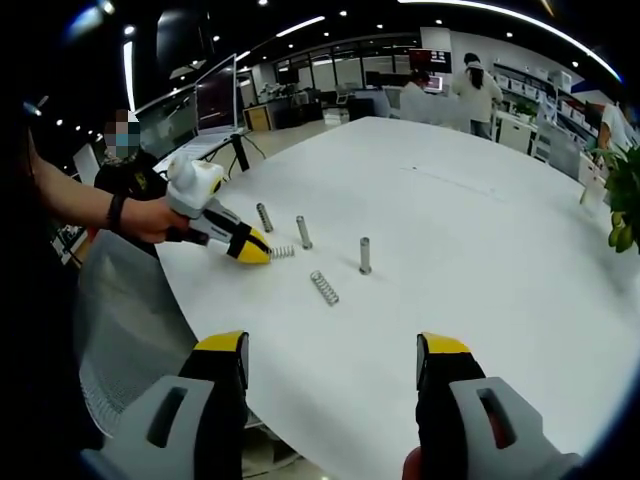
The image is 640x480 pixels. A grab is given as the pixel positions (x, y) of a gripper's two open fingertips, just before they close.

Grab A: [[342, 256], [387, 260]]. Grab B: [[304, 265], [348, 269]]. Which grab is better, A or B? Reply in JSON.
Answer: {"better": "A", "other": "misses"}

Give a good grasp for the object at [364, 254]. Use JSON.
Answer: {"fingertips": [[356, 248], [376, 266]]}

